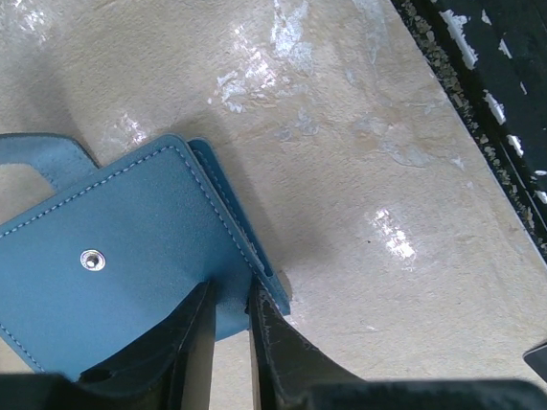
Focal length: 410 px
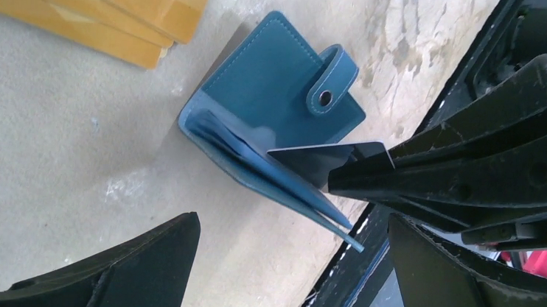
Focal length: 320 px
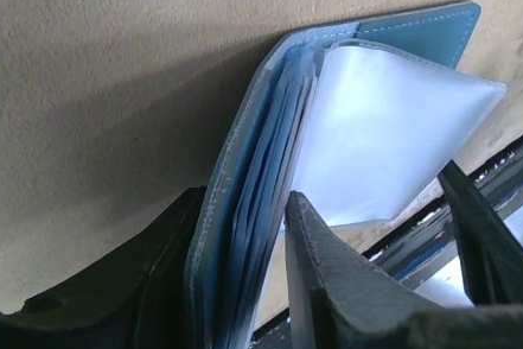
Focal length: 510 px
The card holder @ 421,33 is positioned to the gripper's right.
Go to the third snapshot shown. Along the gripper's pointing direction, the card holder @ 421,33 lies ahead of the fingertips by 49 mm.
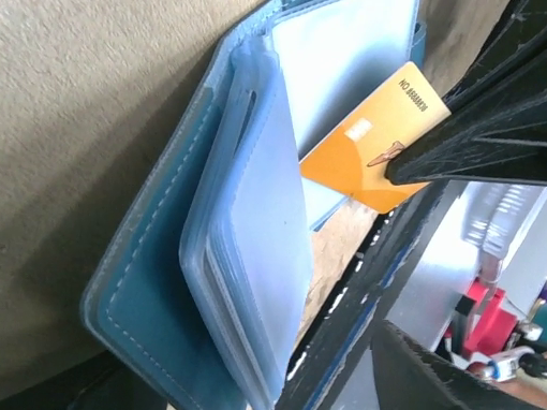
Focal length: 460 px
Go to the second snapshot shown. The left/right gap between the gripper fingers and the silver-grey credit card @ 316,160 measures 12 mm right.
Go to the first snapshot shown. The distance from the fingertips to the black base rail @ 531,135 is 108 mm.
